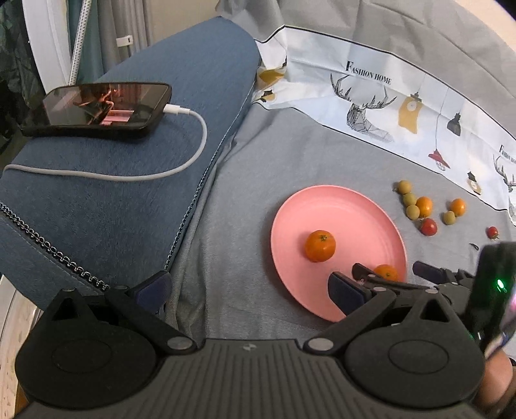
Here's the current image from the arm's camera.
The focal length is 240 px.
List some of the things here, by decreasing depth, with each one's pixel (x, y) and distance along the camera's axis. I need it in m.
small olive-green fruit: [404, 187], 0.380 m
small olive-green fruit: [409, 199], 0.370 m
small olive-green fruit: [412, 212], 0.353 m
small orange tomato: [424, 204], 0.351 m
small olive-green fruit: [449, 217], 0.350 m
red cherry tomato: [428, 227], 0.329 m
pink plate: [363, 233], 0.318 m
small orange tomato: [320, 246], 0.271 m
small orange tomato: [386, 271], 0.260 m
black smartphone: [124, 110], 0.171 m

